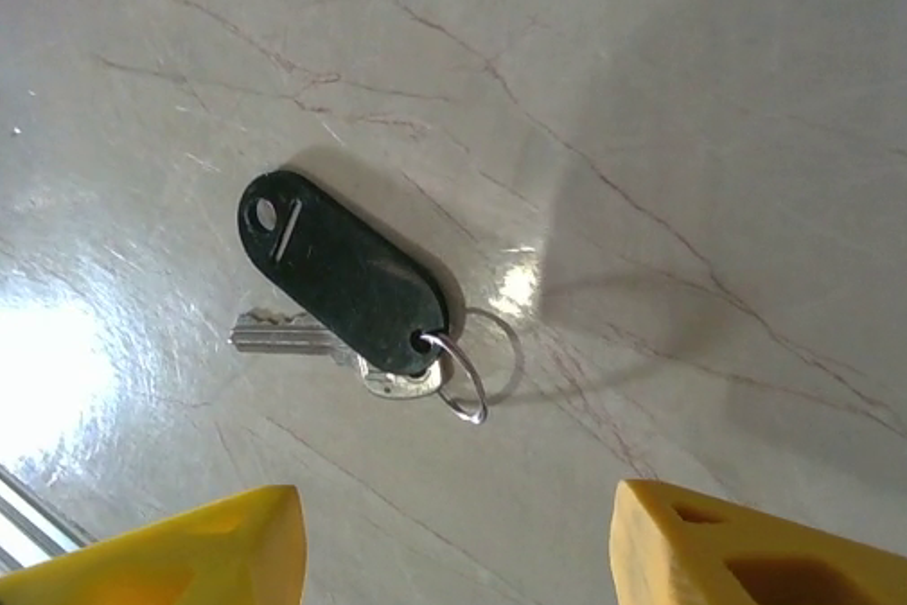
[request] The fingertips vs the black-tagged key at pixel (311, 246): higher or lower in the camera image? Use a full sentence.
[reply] The fingertips are lower in the camera image.
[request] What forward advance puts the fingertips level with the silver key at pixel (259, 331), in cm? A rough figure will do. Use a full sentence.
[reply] In the pointing direction, the distance still to close between the jaws and the silver key at pixel (259, 331) is 6 centimeters.
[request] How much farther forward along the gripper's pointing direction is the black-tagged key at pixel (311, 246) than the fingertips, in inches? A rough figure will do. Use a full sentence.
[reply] The approach-axis offset between the TCP and the black-tagged key at pixel (311, 246) is 2 inches.
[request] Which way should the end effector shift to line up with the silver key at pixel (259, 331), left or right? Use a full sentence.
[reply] To line up with the silver key at pixel (259, 331), the gripper must shift left.
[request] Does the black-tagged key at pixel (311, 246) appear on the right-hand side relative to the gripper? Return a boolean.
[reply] False
